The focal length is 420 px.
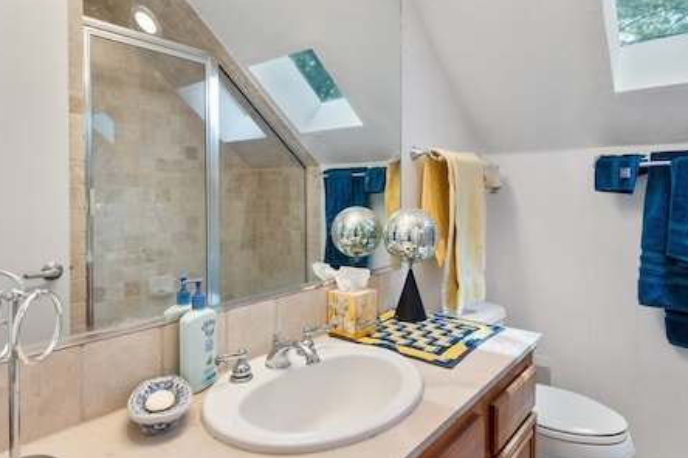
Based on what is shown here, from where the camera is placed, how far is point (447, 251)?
1.65 meters

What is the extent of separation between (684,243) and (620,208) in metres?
0.30

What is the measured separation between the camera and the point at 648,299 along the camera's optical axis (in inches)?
65.1

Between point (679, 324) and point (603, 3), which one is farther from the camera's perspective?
point (679, 324)

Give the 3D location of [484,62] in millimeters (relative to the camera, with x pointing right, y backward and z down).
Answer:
(612, -1712, -725)

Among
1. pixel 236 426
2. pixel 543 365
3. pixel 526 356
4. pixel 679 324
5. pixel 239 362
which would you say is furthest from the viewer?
pixel 543 365

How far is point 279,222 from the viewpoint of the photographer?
127cm

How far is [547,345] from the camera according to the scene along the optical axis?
205 centimetres

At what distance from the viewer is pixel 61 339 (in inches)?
32.6

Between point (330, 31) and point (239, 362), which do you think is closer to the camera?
point (239, 362)

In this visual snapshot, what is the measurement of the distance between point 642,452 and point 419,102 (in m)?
1.82

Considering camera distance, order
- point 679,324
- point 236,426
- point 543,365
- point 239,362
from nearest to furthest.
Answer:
point 236,426, point 239,362, point 679,324, point 543,365

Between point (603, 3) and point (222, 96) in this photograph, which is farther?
point (603, 3)

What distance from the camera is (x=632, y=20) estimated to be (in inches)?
60.2

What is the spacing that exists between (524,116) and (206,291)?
1.55m

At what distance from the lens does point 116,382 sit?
0.89 m

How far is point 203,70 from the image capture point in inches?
41.9

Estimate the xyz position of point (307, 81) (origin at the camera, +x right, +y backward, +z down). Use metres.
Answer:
(-0.12, -1.36, -0.50)

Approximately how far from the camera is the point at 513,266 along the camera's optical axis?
6.93ft

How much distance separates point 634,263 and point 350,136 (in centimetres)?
138

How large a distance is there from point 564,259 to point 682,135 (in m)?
0.72

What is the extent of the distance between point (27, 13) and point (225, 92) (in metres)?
0.43

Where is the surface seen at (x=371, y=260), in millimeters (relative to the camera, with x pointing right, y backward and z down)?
(107, -1538, 111)
